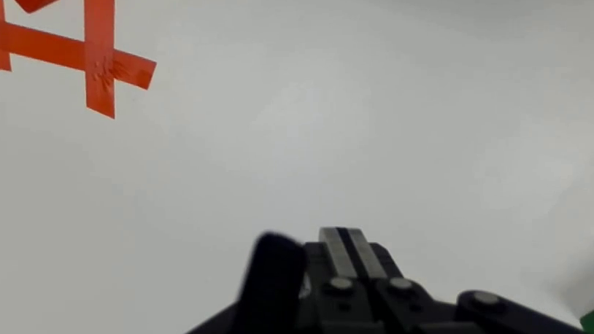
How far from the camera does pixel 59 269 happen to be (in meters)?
0.38

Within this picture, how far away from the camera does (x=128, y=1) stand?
276mm

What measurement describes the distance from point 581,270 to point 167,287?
291 millimetres

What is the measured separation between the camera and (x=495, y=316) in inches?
4.58

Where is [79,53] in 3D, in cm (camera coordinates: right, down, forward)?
(-13.1, -6.8, 29.2)

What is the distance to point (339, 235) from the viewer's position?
6.41 inches

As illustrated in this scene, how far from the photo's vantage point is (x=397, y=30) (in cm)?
27.5

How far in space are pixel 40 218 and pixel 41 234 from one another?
0.64 inches

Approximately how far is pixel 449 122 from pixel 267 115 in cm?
10.4

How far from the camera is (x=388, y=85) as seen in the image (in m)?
0.29

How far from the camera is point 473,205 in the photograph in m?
0.32

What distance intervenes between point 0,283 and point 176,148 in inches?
8.81

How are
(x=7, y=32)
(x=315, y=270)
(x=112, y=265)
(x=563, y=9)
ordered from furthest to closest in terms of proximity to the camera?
(x=112, y=265) > (x=7, y=32) > (x=563, y=9) > (x=315, y=270)

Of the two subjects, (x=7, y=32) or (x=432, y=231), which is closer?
(x=7, y=32)

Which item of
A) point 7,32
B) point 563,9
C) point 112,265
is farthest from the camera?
point 112,265

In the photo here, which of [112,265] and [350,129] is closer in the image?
[350,129]

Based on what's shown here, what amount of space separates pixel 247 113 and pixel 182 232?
10.9 centimetres

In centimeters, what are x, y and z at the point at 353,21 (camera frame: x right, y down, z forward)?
(2.9, -7.6, 27.4)

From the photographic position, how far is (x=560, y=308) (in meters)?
0.36

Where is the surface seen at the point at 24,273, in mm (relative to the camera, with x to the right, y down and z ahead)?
(-227, 89, 391)

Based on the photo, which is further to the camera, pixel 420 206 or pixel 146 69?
pixel 420 206

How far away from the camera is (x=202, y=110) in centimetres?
30.5

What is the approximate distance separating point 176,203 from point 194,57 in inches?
4.17
